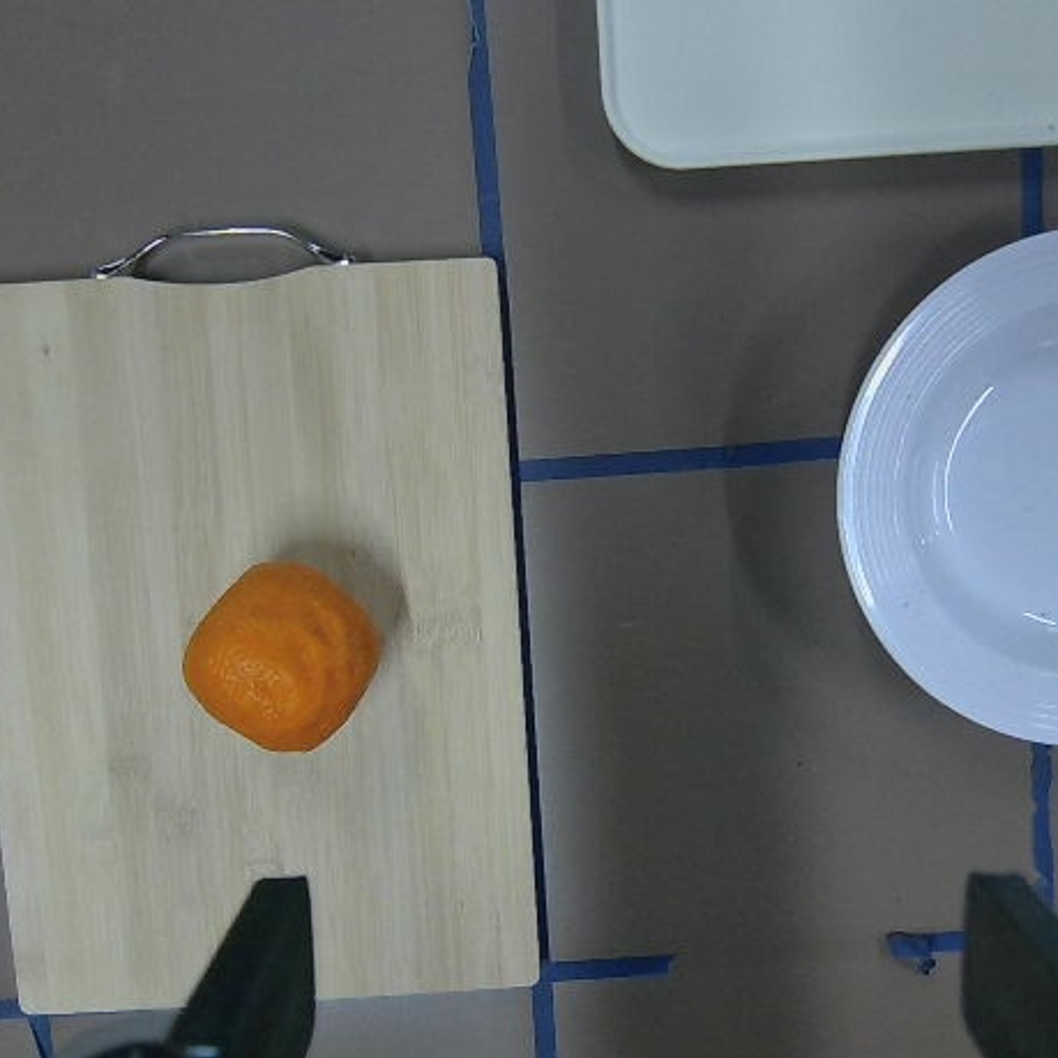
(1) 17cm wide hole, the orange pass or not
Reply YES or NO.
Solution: YES
